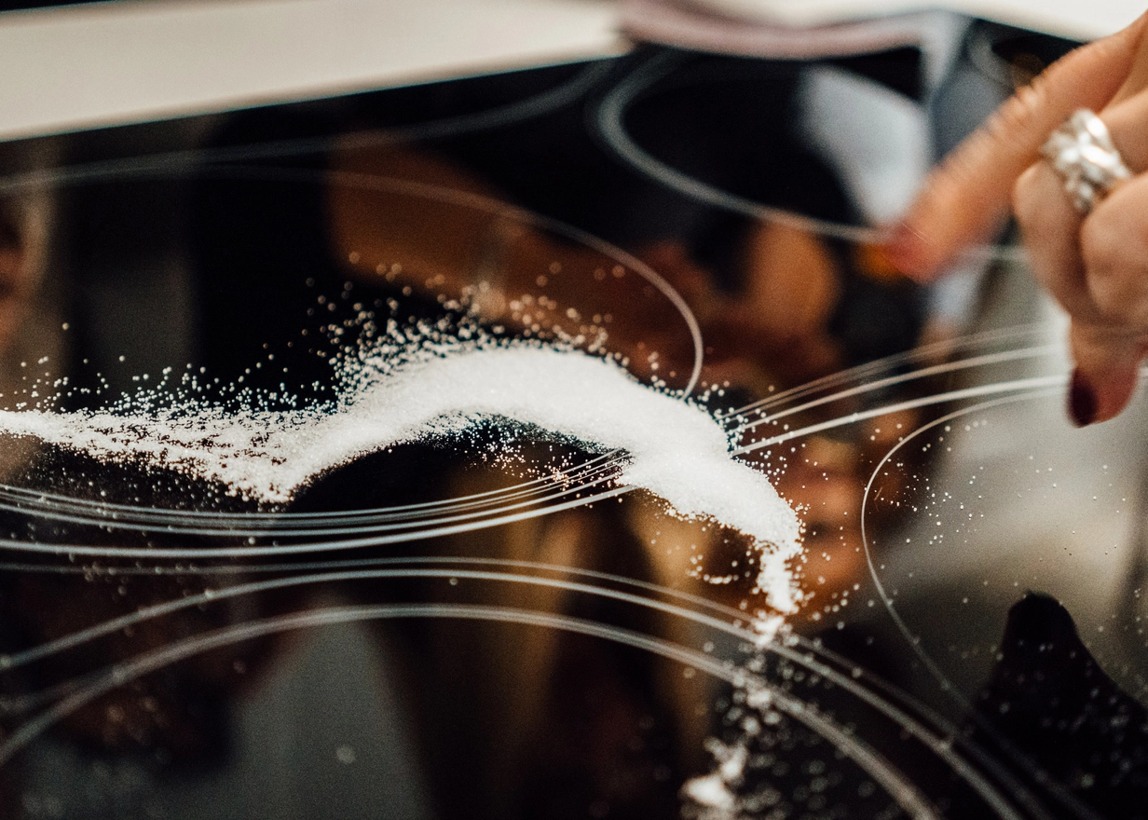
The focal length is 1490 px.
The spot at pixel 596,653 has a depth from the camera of 10.7 inches.
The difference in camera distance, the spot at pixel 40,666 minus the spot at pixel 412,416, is -2.5 inches.
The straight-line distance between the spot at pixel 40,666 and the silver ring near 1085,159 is 8.8 inches.
